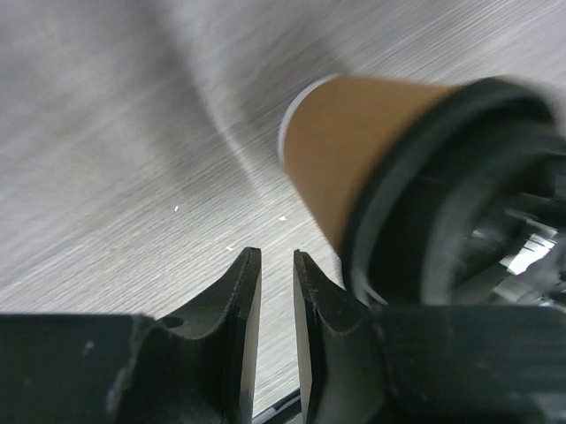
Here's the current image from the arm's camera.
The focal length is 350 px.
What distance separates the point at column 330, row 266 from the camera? 23.9 cm
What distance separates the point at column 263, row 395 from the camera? 28.9 cm
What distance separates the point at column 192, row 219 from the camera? 17.9 cm
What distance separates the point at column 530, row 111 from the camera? 9.2 cm
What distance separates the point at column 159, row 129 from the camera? 15.1 cm
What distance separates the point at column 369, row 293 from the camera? 10.4 cm
